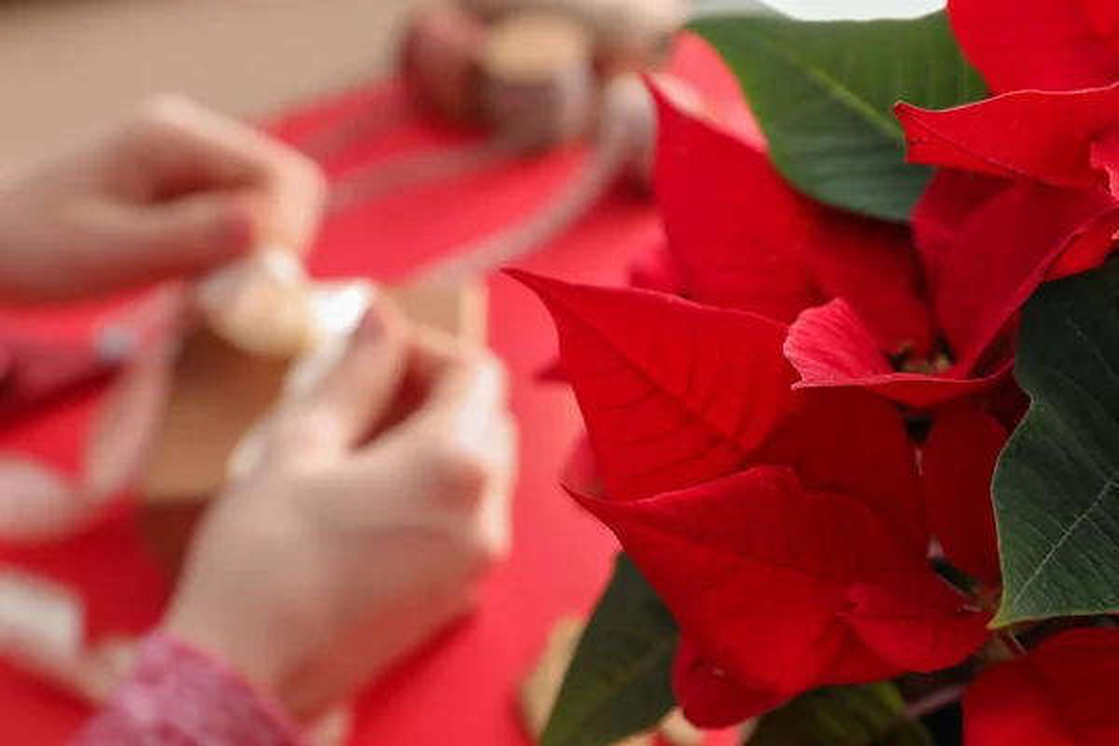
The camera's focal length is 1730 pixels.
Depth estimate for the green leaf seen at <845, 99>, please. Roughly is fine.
The depth is 50 centimetres.
